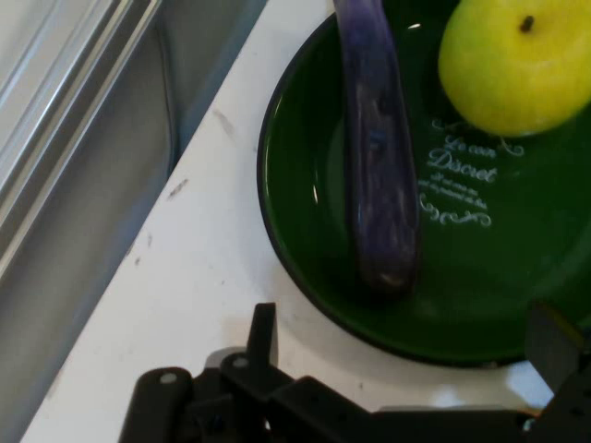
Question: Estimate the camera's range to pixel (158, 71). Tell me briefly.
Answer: Roughly 24.8 inches.

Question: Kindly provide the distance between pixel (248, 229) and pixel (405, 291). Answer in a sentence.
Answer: It comes to 4.5 inches.

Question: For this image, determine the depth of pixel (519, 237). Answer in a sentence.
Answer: It's about 12.4 inches away.

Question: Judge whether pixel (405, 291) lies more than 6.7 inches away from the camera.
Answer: Yes.

